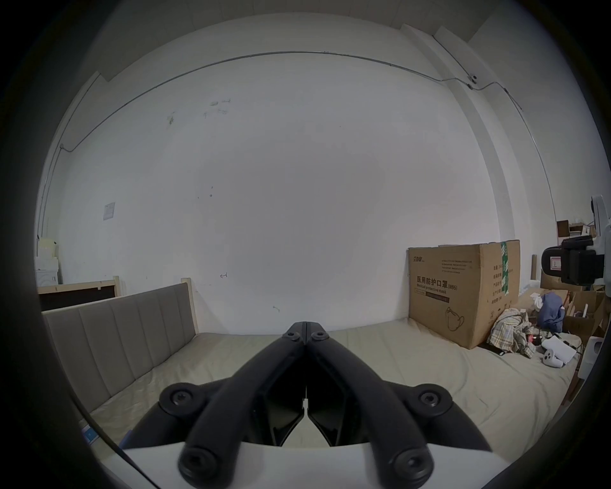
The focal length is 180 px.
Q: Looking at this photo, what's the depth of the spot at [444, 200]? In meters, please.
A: 1.173 m
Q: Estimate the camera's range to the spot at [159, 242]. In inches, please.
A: 42.1 in
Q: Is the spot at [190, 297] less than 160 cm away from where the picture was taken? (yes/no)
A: yes
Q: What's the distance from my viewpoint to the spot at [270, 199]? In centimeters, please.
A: 112.4 cm
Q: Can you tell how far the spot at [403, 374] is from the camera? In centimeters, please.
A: 51.8 cm
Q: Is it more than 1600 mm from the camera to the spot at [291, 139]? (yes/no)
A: no
